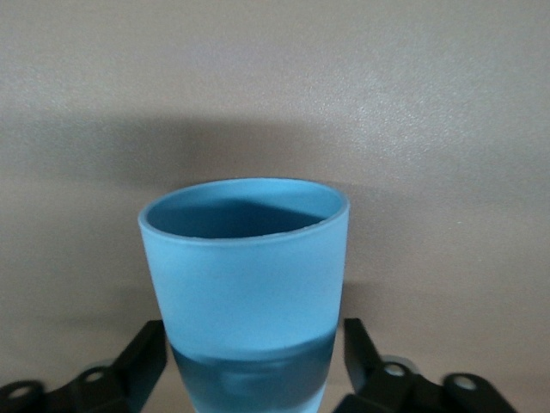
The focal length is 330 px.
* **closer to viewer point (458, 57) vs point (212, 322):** point (212, 322)
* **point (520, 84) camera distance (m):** 0.147
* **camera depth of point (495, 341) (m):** 0.176
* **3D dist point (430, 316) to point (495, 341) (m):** 0.039
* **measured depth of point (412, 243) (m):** 0.164
